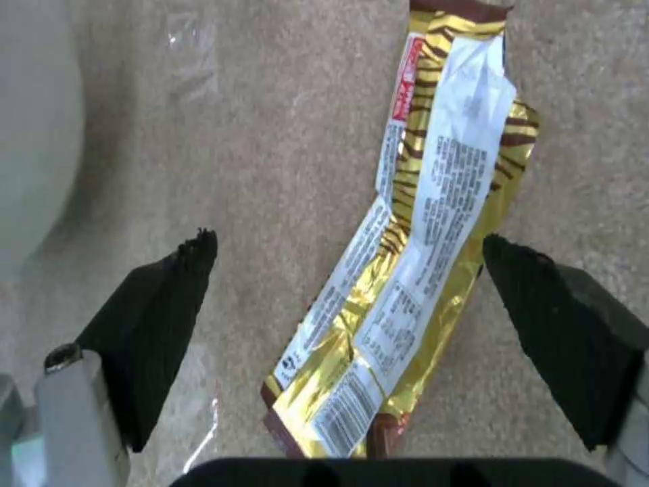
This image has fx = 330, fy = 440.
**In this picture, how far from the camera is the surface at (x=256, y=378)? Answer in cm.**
21.5cm

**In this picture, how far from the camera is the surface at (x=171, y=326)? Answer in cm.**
9.1cm

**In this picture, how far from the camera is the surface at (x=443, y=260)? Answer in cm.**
16.8cm

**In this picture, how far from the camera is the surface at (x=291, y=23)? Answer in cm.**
23.6cm

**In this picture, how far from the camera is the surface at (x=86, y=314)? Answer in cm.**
28.0cm

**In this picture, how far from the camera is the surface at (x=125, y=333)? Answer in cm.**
7.4cm

